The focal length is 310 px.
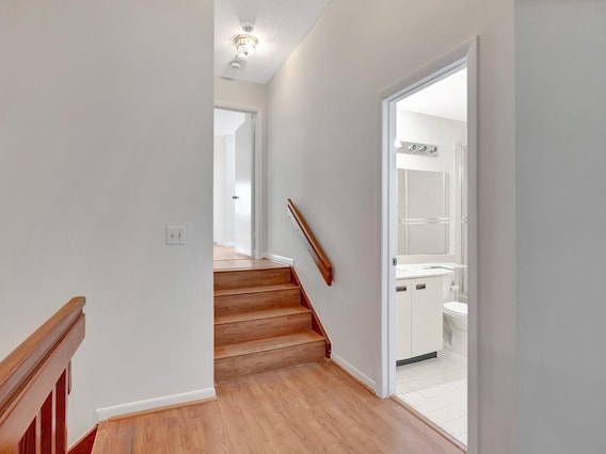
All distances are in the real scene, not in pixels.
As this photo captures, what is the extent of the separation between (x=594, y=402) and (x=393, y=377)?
1405 mm

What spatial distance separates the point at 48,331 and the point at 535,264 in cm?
153

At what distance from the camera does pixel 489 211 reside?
145 centimetres

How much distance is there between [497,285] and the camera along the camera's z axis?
4.62ft

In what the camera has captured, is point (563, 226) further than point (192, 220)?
No

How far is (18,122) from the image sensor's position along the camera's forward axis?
1.65 meters

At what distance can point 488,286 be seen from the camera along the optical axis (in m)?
1.45

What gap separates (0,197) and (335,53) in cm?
254

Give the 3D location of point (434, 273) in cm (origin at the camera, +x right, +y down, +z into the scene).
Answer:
(115, 41, 278)

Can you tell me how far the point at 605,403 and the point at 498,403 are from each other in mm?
622

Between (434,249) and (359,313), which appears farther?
(434,249)

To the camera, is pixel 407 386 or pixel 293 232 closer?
pixel 407 386

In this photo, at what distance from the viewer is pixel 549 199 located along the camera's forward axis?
41.5 inches

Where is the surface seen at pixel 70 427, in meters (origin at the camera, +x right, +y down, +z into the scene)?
(-1.33, 1.15, 1.73)

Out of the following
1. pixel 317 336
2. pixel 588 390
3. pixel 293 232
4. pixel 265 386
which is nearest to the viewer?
pixel 588 390

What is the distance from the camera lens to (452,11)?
1604 millimetres

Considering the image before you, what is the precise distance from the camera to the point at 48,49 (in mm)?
1720

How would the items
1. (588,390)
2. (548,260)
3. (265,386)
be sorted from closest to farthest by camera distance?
1. (588,390)
2. (548,260)
3. (265,386)

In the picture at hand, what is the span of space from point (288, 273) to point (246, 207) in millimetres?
1365

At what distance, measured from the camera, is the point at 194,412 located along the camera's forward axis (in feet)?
6.40

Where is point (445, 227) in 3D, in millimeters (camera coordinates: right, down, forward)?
(1627, 7, 3646)

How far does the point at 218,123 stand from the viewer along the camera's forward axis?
5.38m

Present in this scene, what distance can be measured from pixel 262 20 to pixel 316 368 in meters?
3.07
